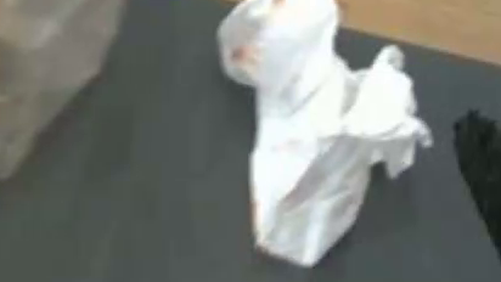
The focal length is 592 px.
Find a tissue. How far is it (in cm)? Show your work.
Position in the image: (321, 121)
Opposite edges: (218, 35), (367, 186)
Span in the image = √((367 − 218)² + (186 − 35)²) = 212 px
Real span ≈ 7.0 cm
Distance = focal length × real span / span in the image = 592 × 7.0 / 212 = 19.5 cm
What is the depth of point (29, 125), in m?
0.193
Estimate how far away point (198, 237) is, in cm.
18.9
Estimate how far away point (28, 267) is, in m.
0.177
